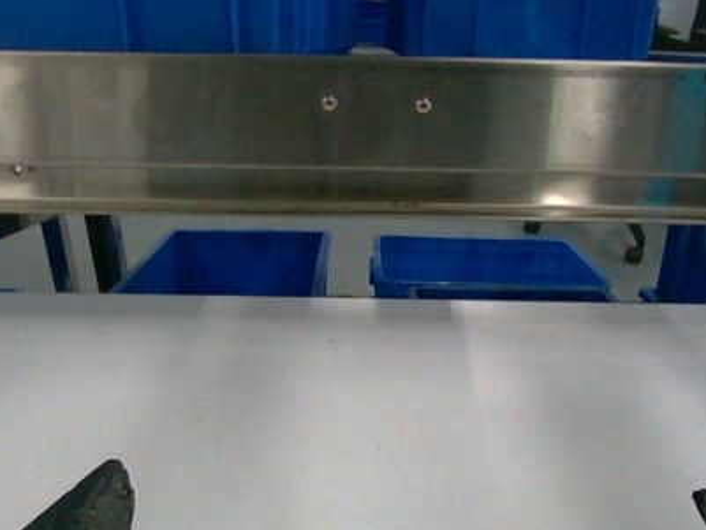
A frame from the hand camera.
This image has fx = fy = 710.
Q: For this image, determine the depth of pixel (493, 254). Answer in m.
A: 1.470m
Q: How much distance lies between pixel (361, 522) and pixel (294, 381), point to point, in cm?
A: 12.6cm
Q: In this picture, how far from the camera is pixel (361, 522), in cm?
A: 34.5cm
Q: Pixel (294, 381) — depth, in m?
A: 0.451m
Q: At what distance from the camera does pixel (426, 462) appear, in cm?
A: 38.5cm
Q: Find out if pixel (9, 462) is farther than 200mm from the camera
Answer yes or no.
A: Yes
